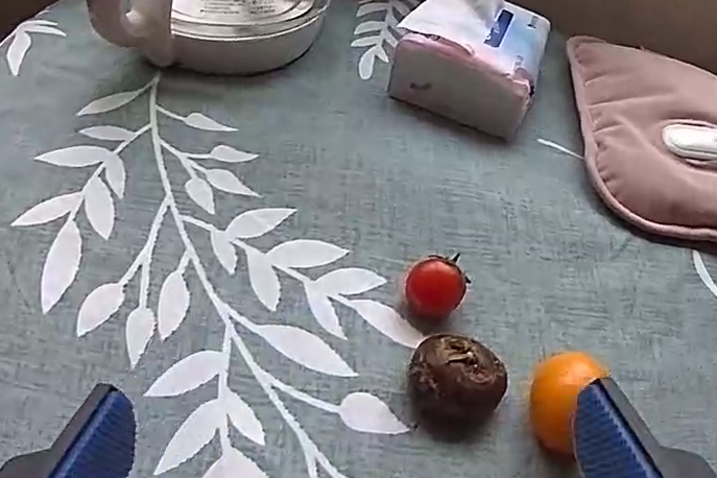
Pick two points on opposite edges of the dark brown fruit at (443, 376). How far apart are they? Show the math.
Actual span ≈ 4.1 cm
Edges: (411, 360), (498, 403)
Span in the image = √((498 - 411)² + (403 - 360)²) = 97 px
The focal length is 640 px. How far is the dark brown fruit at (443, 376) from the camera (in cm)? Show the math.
Depth = focal length · actual span / span in the image = 640 · 4.1 / 97 = 27.1 cm
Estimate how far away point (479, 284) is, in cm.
32.1
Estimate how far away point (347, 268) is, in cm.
31.3
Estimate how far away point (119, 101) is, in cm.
37.8
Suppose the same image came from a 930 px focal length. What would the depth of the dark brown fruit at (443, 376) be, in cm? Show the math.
Depth = focal length · actual span / span in the image = 930 · 4.1 / 97 = 39.3 cm
